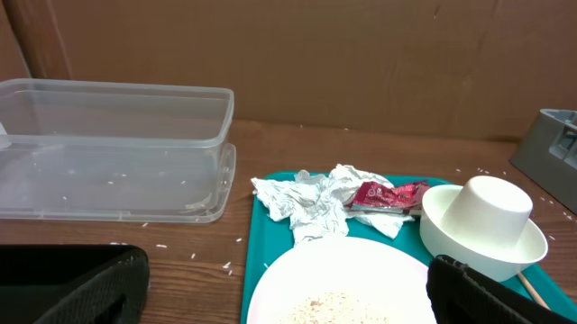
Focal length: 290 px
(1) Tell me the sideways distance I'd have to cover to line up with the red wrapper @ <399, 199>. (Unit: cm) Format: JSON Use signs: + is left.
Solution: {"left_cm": -14.0}
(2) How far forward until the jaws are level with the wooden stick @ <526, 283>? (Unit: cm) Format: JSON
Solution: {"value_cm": 14.2}
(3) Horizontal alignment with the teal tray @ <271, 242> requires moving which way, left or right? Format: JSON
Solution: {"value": "left"}
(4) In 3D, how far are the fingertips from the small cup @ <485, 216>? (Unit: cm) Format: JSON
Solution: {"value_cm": 26.3}
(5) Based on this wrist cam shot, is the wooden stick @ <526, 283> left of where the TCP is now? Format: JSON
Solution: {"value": false}
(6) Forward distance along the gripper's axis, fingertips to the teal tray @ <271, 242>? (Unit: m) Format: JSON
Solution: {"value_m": 0.180}
